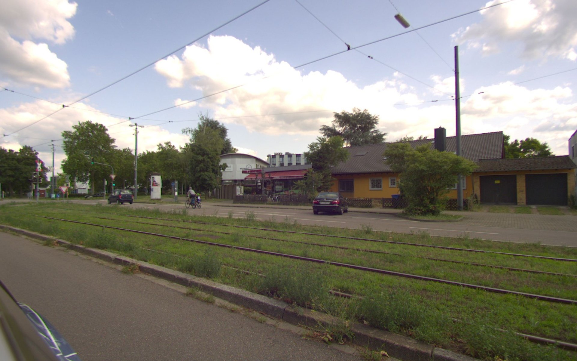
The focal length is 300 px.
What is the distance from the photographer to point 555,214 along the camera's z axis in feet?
57.5

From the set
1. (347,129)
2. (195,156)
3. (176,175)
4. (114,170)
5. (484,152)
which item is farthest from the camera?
(114,170)

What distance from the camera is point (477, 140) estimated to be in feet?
105

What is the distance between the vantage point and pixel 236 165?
68.3 meters

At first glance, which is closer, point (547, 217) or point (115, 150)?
point (547, 217)

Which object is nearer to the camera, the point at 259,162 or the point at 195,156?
the point at 195,156

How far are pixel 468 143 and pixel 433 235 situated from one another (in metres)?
27.6

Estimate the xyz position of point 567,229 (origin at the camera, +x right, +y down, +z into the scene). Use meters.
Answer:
(11.20, 1.92, 11.85)

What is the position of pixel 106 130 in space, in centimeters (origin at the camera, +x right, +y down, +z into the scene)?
(-4359, -1176, 7380)

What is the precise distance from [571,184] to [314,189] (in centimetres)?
1899

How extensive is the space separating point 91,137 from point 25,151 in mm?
19746

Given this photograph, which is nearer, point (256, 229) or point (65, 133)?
point (256, 229)

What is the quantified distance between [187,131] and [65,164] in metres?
37.8

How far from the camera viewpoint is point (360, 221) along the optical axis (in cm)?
1527

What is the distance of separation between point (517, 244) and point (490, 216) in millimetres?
11613

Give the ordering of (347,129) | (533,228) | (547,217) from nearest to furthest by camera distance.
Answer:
1. (533,228)
2. (547,217)
3. (347,129)

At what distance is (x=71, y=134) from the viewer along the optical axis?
70210mm

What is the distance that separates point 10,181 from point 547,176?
97064 mm

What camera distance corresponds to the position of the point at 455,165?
51.8 ft

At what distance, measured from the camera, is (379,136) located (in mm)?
60194

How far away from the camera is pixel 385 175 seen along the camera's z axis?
3179cm

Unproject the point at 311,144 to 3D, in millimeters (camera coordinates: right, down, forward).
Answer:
(2952, -3713, 32545)

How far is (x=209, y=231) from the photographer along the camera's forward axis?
1058cm
